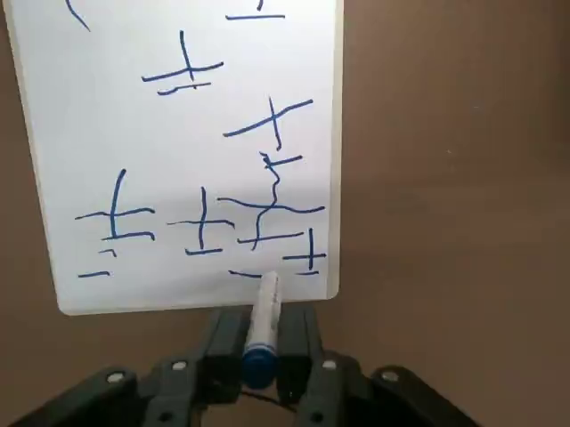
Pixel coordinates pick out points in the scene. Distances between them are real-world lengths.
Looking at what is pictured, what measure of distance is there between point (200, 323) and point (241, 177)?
0.413ft

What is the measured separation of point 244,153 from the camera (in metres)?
0.257

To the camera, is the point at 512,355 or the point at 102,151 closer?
the point at 102,151

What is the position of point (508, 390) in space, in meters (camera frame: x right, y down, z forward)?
(0.219, 0.172, 0.337)

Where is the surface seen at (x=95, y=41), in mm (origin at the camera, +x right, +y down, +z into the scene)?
(-129, -119, 230)

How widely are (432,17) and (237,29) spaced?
5.65 inches

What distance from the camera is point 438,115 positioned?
26.8cm

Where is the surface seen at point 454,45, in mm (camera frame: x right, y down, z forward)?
(126, -130, 258)

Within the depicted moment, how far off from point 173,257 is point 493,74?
288mm

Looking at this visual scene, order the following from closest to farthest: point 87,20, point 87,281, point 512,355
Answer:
point 87,20 → point 87,281 → point 512,355

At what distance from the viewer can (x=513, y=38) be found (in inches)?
10.31

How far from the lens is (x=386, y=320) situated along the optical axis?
0.997 ft

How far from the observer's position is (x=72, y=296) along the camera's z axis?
0.876 feet

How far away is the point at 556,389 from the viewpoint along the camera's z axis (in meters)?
0.344

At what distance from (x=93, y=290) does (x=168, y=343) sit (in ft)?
0.241

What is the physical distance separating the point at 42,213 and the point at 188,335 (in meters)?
0.145

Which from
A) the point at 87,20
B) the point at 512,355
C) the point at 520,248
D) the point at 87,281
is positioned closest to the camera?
the point at 87,20

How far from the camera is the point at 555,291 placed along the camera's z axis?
0.318 metres

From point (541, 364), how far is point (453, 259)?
0.155 meters

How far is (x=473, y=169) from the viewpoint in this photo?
0.282 meters

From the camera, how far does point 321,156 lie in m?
0.264

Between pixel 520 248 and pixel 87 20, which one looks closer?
pixel 87 20
